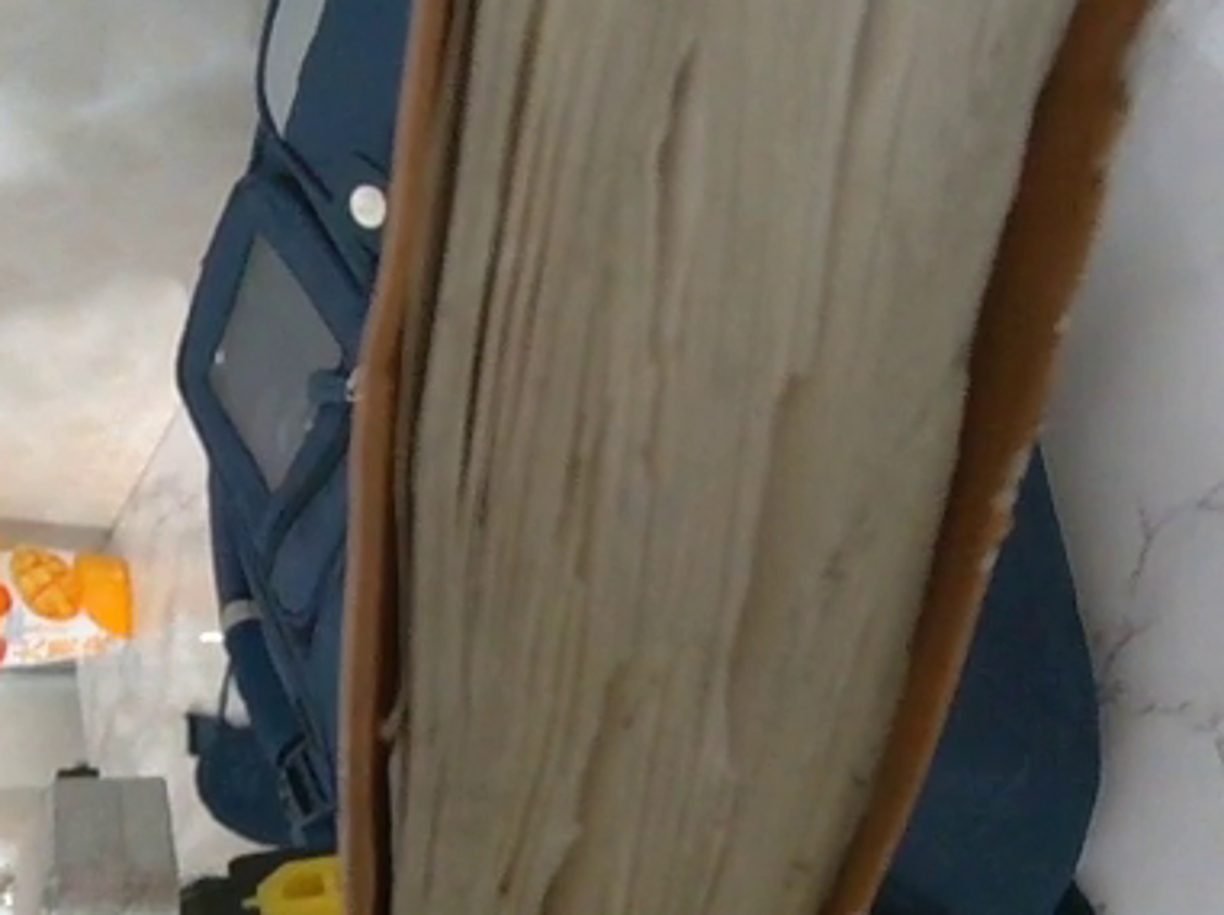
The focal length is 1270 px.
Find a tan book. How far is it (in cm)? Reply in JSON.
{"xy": [762, 104], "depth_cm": 5.2}
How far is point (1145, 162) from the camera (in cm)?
26.5
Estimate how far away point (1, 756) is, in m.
0.967
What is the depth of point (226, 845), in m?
0.696
